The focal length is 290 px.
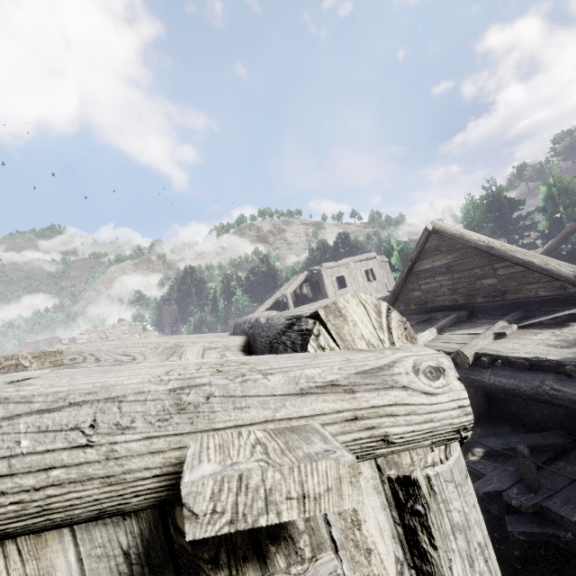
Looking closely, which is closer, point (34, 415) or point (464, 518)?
point (34, 415)

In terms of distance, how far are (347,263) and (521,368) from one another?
15224 millimetres

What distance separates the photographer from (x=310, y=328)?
121 centimetres

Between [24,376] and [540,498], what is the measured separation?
811 cm

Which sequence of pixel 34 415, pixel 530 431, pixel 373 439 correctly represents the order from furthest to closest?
pixel 530 431, pixel 373 439, pixel 34 415

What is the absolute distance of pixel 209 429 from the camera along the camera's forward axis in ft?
2.77

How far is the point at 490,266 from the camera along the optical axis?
8.12 metres

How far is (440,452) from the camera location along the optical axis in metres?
1.08

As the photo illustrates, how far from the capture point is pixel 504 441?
7082mm

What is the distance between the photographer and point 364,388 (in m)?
1.02

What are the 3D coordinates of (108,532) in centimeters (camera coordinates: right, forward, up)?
(-51, 82, -69)

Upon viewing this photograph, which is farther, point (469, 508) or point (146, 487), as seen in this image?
point (469, 508)

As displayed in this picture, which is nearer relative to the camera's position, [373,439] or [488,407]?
[373,439]

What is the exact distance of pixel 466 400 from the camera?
111 cm

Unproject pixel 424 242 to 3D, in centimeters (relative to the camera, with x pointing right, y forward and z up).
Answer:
(479, 1012, 160)

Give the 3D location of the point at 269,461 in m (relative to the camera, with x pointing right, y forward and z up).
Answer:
(-0.04, 0.67, -0.41)

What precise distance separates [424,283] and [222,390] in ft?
36.3

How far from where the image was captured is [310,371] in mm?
1010

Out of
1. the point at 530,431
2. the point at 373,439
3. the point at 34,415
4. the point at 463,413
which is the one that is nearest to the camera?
the point at 34,415

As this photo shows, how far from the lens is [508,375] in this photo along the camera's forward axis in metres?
5.83

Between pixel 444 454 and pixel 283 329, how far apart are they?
93 centimetres

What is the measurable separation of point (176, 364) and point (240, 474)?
1.65 feet

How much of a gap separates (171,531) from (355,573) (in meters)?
0.63
